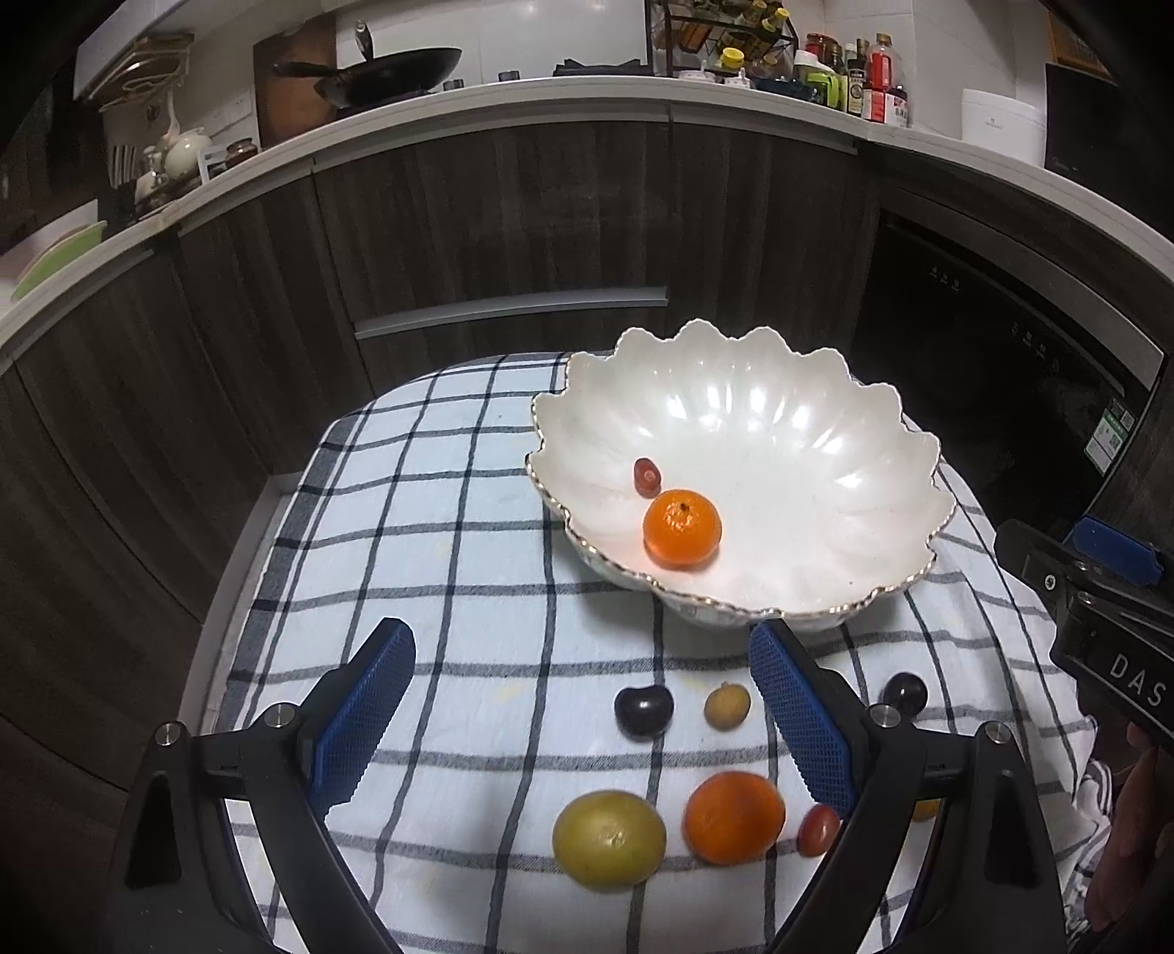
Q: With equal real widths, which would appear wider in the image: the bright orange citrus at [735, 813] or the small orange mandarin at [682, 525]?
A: The bright orange citrus.
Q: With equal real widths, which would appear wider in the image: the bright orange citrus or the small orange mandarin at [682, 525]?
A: The bright orange citrus.
